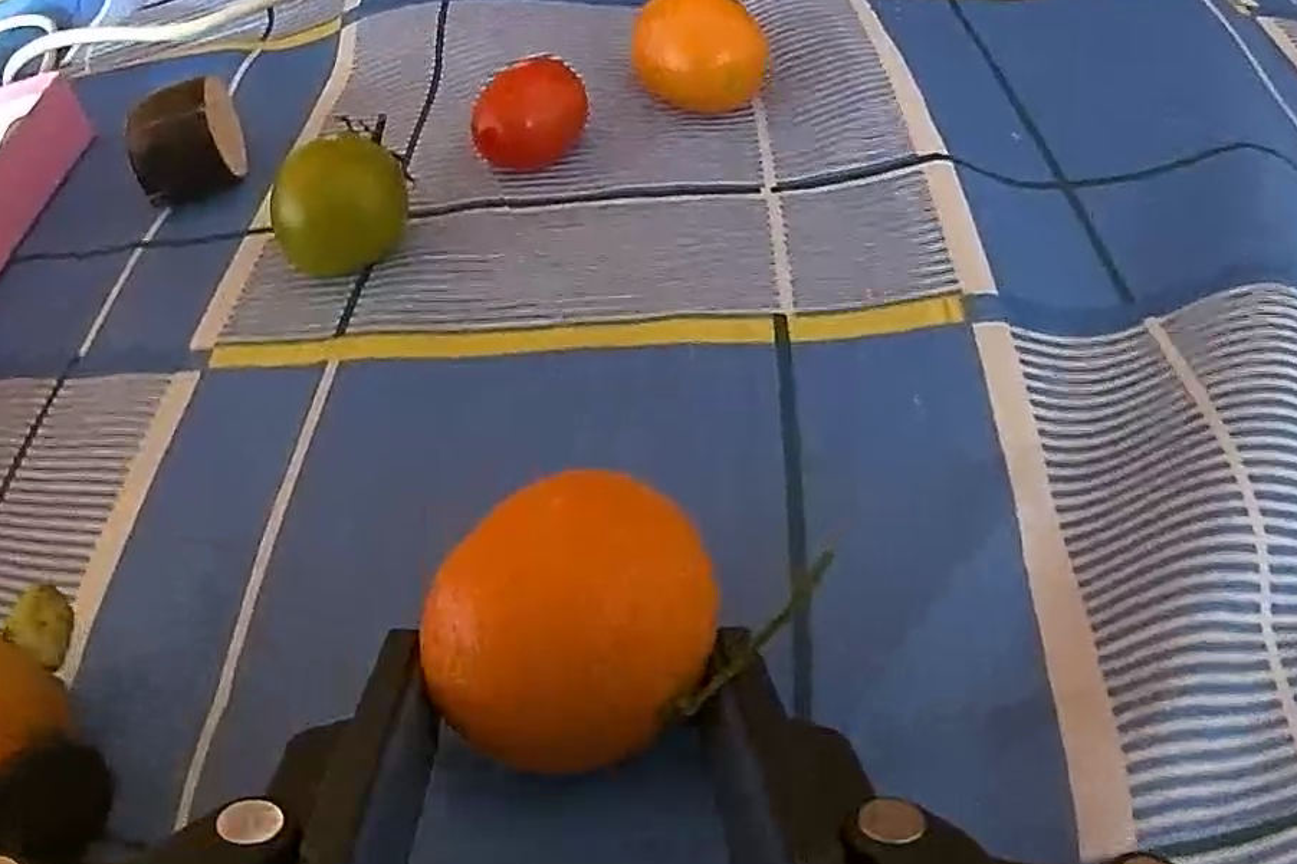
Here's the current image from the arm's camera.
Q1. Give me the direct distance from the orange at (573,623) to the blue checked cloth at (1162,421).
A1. approximately 11.4 cm

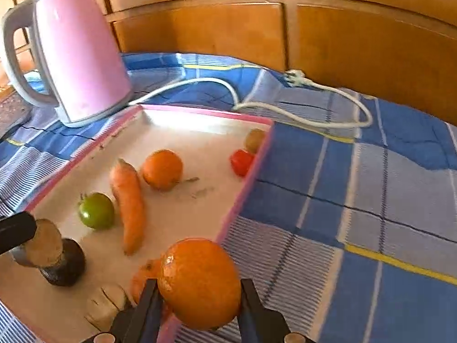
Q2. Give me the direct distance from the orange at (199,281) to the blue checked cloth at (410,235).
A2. approximately 21.7 cm

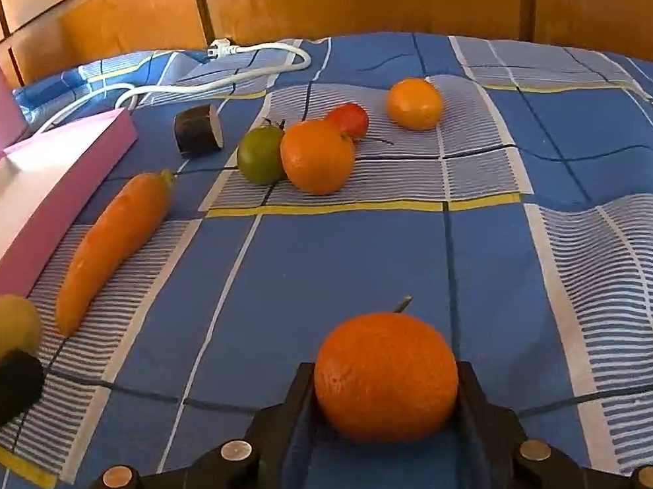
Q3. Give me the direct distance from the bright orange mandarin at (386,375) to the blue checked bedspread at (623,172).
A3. approximately 18.8 cm

